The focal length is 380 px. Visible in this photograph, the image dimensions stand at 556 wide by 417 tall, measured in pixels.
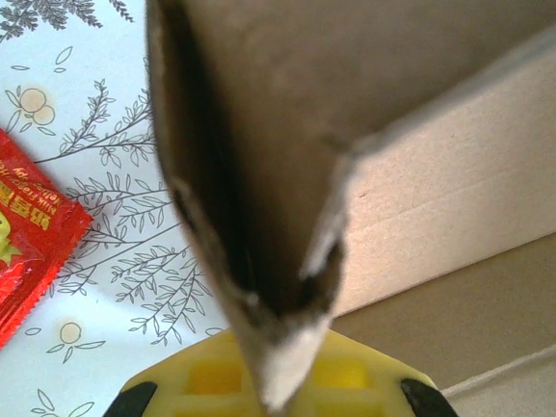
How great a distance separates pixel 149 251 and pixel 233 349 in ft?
0.29

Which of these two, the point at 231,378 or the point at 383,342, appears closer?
the point at 231,378

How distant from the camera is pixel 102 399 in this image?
0.488 ft

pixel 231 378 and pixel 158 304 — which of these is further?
pixel 158 304

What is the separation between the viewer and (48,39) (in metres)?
0.15

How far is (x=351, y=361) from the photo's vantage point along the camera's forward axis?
7.1cm

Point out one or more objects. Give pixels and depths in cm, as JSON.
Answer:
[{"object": "red foil snack packet", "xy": [9, 248], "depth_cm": 13.7}]

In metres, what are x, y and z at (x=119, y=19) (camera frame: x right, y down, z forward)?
(-0.065, -0.077, 0.150)

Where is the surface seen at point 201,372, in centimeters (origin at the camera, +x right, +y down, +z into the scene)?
(-1.4, 3.1, 7.1)

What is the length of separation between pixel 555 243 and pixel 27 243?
21.5cm

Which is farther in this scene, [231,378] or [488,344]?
[488,344]

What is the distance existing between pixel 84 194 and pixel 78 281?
35mm

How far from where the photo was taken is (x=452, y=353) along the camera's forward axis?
0.489ft

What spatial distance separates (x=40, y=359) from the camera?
0.484ft

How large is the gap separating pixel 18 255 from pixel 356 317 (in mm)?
132

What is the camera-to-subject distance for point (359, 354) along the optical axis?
2.85 inches

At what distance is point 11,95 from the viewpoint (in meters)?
0.15

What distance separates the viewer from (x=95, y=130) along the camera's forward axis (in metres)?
0.15
